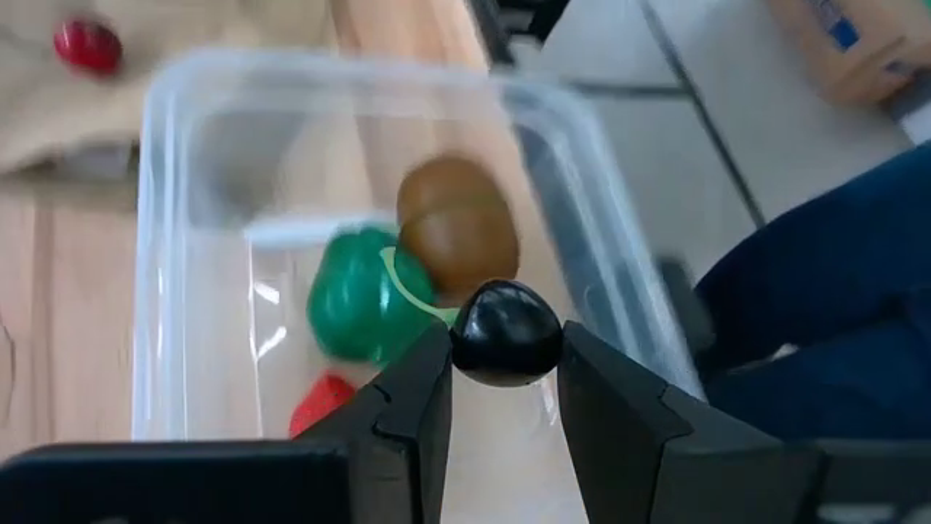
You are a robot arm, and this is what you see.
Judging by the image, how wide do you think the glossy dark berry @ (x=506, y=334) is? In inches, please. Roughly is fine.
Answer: 1 inch
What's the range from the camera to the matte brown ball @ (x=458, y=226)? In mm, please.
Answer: 195 millimetres
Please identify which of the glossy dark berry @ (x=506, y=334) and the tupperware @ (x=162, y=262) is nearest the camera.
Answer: the glossy dark berry
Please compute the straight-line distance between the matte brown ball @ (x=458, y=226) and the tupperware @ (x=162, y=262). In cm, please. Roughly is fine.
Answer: 11 centimetres
